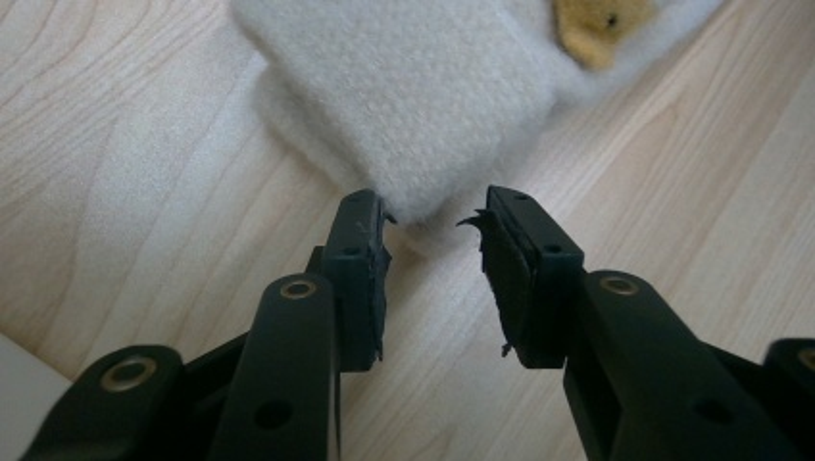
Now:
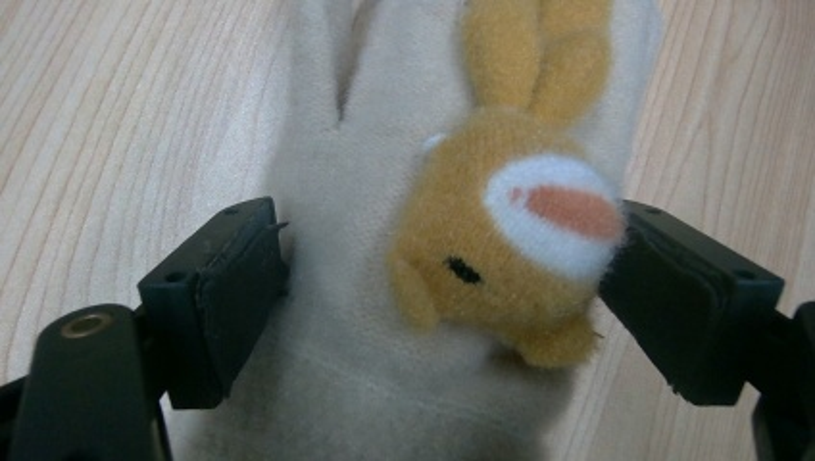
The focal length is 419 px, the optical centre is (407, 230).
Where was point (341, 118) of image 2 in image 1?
out of view
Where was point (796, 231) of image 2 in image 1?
[771, 121]
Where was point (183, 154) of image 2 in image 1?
out of view
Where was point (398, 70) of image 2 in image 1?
out of view
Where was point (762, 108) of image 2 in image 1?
[780, 25]
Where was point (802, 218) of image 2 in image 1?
[779, 113]
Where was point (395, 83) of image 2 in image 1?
out of view
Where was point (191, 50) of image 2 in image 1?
out of view
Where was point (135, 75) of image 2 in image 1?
out of view
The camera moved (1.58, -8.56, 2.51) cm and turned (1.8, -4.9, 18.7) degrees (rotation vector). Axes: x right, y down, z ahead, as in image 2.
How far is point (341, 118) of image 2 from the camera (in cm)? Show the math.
Match in image 1: out of view, so can't triangulate
Estimated depth ≈ 8.6 cm
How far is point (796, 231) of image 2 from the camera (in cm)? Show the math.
Match in image 1: (771, 121)
Lens distortion: small
Corrected for the turn = (771, 121) rotated by (-1.8, 4.9, -18.7) degrees = (775, 3)
Shift in y = 3 − 231 = -228 px
Pixels from centre = 3 − 230 = -227 px
Depth = (focal length × move down − pixels from centre × move ahead) / shift = (419 × (-8.56) − (-227) × 2.51) / (-228) = (-3586.64 − (-569.77)) / (-228) = -3016.87 / (-228) = 13.2 cm
